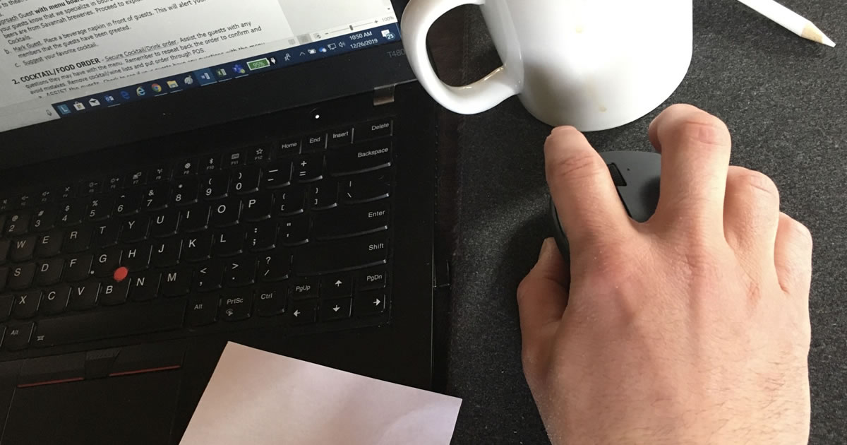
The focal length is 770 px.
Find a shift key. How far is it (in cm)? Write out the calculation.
Location: (341, 255)
Endpoints: (293, 264), (388, 246)
Apparent size = √((388 − 293)² + (264 − 246)²) = 97 px
Actual size ≈ 5.5 cm
Depth = focal length × actual size ÷ apparent size = 770 × 5.5 ÷ 97 = 43.7 cm
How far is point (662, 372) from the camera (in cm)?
32.7
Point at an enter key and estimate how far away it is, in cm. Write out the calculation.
Location: (351, 221)
Endpoints: (313, 228), (388, 215)
Apparent size = √((388 − 313)² + (228 − 215)²) = 76 px
Actual size ≈ 4.4 cm
Depth = focal length × actual size ÷ apparent size = 770 × 4.4 ÷ 76 = 44.6 cm
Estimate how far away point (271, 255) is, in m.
0.451
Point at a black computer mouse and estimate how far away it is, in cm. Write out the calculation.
Location: (628, 188)
Endpoints: (555, 241), (661, 160)
Apparent size = √((661 − 555)² + (241 − 160)²) = 133 px
Actual size ≈ 6.6 cm
Depth = focal length × actual size ÷ apparent size = 770 × 6.6 ÷ 133 = 38.2 cm
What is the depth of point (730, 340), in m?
0.334
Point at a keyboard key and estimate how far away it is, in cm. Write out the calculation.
Location: (111, 323)
Endpoints: (35, 333), (185, 313)
Apparent size = √((185 − 35)² + (333 − 313)²) = 151 px
Actual size ≈ 9.0 cm
Depth = focal length × actual size ÷ apparent size = 770 × 9.0 ÷ 151 = 45.9 cm
